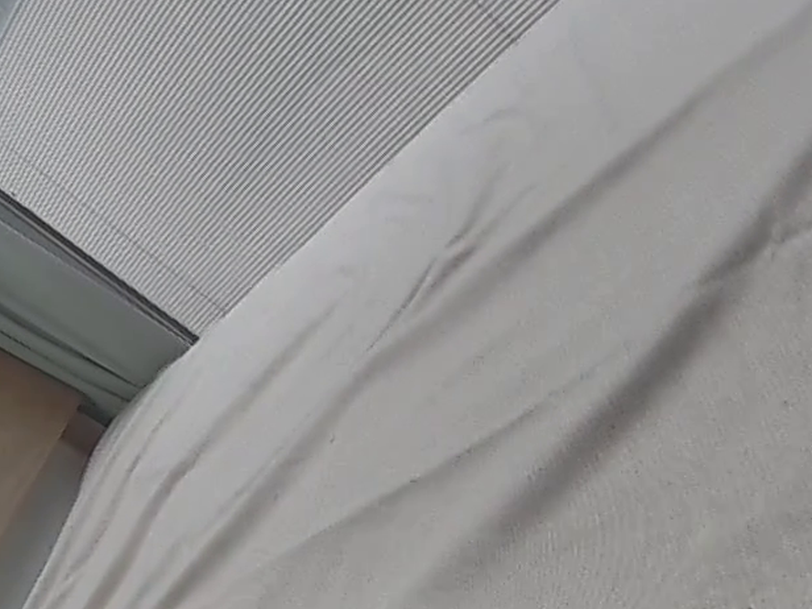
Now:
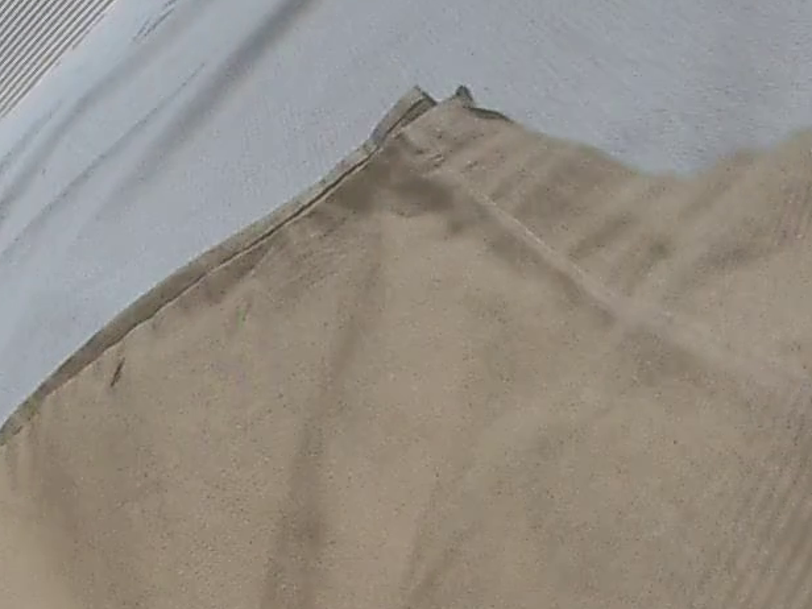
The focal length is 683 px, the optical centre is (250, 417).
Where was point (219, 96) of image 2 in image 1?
[566, 482]
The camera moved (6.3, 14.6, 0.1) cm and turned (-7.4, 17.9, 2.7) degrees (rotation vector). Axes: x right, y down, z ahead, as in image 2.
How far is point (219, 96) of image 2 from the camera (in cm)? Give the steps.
Match in image 1: (566, 482)
Lens distortion: too large to triangulate
Depth by eye ~ 32.6 cm
